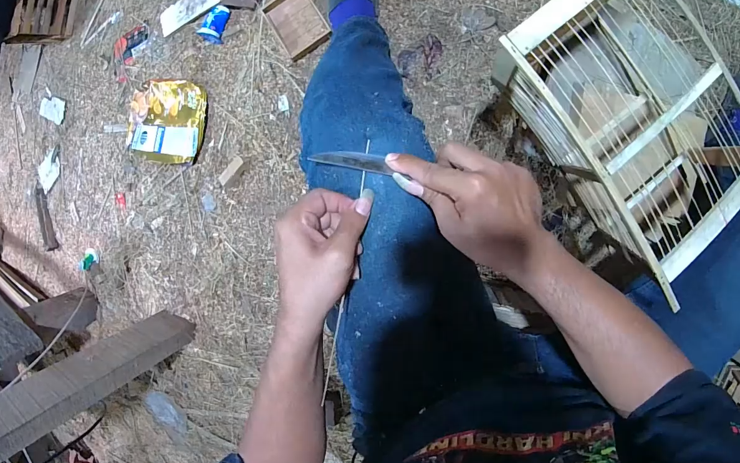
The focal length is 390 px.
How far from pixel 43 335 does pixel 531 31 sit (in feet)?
4.26

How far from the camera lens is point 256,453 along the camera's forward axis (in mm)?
343

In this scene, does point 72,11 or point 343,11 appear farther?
point 72,11

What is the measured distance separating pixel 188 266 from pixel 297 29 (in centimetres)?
66.9

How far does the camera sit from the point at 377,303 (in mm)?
383

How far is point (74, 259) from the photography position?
109.9 cm

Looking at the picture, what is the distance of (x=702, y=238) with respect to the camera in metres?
0.30

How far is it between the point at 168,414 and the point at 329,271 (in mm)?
1099

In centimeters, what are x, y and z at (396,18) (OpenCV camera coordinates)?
(5.6, -46.4, 74.9)

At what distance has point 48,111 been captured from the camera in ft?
3.46

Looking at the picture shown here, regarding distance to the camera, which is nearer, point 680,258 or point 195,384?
point 680,258

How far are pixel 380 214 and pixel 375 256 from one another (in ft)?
0.14

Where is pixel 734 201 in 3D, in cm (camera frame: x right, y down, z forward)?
(40.0, -2.8, 27.7)

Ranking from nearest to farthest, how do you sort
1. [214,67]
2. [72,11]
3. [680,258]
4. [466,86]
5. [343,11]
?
1. [680,258]
2. [343,11]
3. [466,86]
4. [214,67]
5. [72,11]

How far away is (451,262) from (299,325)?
0.18m

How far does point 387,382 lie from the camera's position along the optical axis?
40.8cm

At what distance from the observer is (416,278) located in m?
0.39

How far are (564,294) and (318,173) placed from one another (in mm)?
254

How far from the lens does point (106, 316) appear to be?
3.437ft

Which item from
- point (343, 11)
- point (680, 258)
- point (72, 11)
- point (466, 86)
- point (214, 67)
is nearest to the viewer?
point (680, 258)

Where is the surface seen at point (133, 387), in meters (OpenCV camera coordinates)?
(-0.845, 0.563, 1.100)

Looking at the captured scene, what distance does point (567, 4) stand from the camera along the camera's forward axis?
0.961 ft
